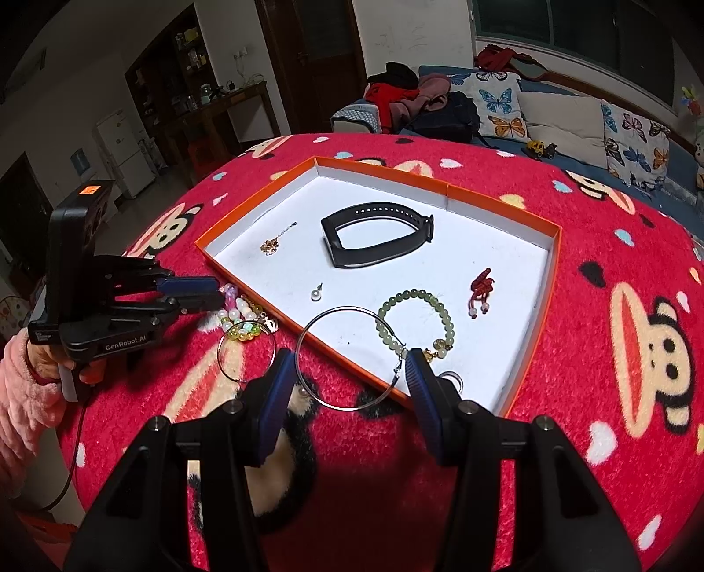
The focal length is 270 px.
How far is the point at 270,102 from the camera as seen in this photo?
2.050 m

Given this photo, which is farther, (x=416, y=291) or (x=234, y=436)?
(x=416, y=291)

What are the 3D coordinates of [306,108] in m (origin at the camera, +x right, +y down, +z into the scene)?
(-0.437, -1.690, 2.124)

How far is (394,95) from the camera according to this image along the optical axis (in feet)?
3.686

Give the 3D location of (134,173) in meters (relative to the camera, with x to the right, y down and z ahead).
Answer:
(-3.389, -1.769, 2.876)

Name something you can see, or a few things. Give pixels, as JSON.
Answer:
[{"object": "large hoop earring", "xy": [348, 359]}]

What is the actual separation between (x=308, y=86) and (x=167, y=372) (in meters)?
2.597

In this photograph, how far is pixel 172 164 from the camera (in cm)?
343.0

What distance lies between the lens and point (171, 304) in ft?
0.552

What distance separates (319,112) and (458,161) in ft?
7.638

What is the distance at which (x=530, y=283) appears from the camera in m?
0.183

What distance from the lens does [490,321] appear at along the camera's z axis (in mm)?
170

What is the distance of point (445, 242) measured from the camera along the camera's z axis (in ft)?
0.739

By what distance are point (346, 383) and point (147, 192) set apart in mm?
4432

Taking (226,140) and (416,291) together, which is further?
(226,140)

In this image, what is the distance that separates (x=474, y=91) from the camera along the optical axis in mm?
1132

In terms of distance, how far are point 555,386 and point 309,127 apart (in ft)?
8.913

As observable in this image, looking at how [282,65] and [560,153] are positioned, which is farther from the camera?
[282,65]
